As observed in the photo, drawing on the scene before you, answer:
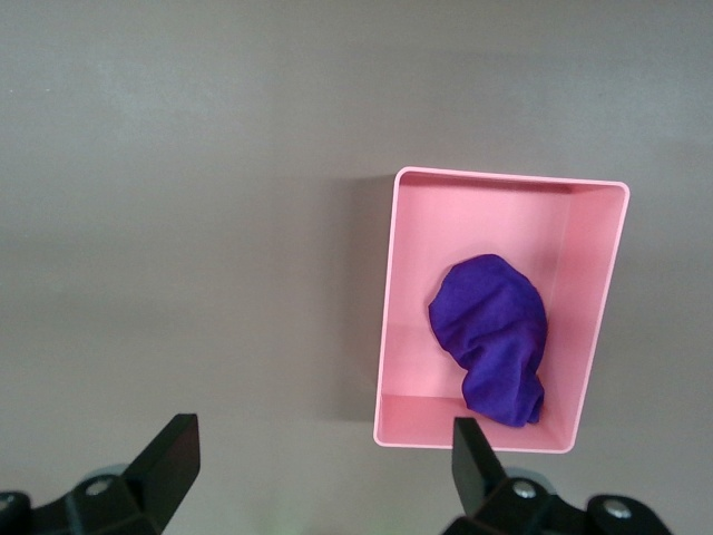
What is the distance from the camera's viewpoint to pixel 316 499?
64.3cm

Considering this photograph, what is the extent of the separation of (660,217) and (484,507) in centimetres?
57.8

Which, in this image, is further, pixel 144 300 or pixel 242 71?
pixel 144 300

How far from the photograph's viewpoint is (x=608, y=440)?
0.62 metres

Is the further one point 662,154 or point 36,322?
point 36,322

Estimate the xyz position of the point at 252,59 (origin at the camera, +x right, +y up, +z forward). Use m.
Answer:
(-0.122, 0.239, 0.489)

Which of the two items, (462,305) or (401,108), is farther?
(462,305)

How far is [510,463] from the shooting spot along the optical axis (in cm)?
63.2

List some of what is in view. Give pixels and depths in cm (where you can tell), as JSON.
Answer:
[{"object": "cloth", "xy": [490, 334], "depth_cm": 54.8}, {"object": "pink bin", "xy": [389, 313]}]

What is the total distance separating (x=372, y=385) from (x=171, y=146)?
1.312 ft

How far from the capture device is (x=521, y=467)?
0.63 metres

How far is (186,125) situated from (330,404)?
40.5cm

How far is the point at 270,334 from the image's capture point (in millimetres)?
573

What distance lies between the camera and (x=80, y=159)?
1.685 feet

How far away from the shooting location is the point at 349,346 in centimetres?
58.0

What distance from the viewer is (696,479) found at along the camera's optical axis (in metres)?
0.64

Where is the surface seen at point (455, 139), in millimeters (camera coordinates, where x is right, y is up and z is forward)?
(115, 155, 515)

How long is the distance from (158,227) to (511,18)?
1.590 feet
